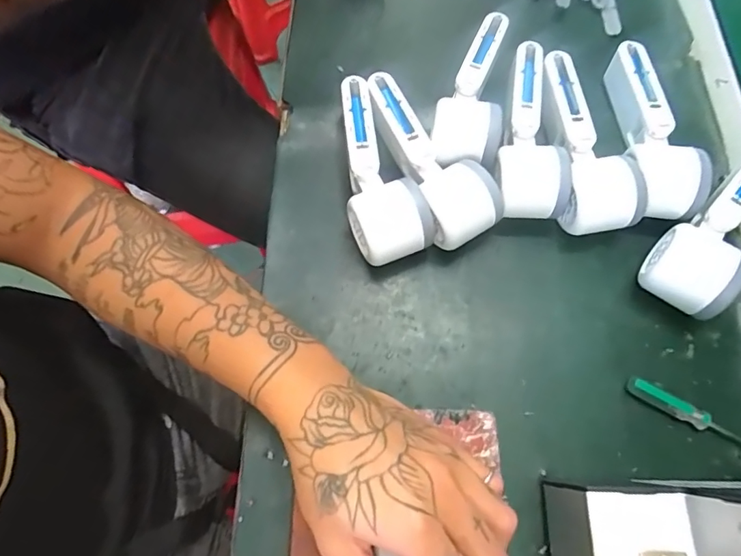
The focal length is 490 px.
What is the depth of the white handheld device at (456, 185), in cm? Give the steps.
Edges: (380, 72), (465, 243)
Actual span ≈ 16.1 cm
Span in the image = √((465 − 380)² + (243 − 72)²) = 191 px
Depth = focal length × actual span ÷ span in the image = 490 × 16.1 ÷ 191 = 41.3 cm
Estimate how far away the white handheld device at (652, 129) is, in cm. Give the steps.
Edges: (632, 41), (686, 218)
Actual span ≈ 16.2 cm
Span in the image = √((686 − 632)² + (218 − 41)²) = 185 px
Depth = focal length × actual span ÷ span in the image = 490 × 16.2 ÷ 185 = 42.9 cm
